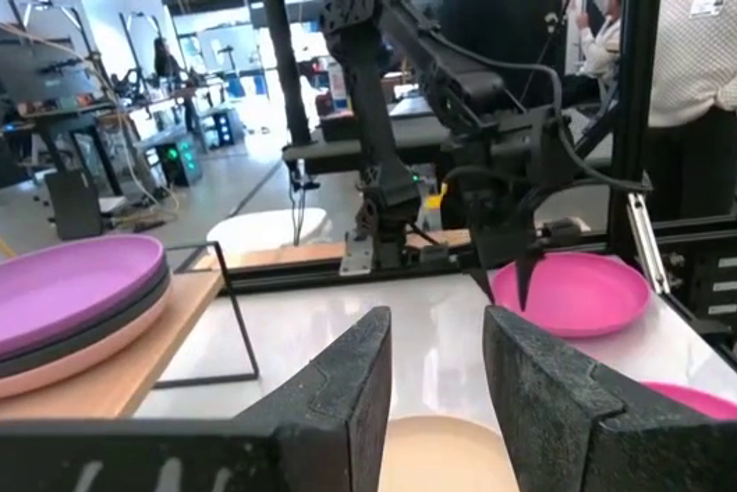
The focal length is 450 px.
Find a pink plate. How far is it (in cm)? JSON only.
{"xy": [588, 291], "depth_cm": 61.8}
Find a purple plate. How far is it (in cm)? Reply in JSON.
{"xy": [28, 298], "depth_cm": 39.0}
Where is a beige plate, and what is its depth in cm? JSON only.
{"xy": [446, 462], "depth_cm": 39.2}
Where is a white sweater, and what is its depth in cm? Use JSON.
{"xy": [716, 67], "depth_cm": 134.0}
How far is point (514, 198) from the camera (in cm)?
43.7
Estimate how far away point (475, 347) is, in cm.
54.7
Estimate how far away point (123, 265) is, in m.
0.41
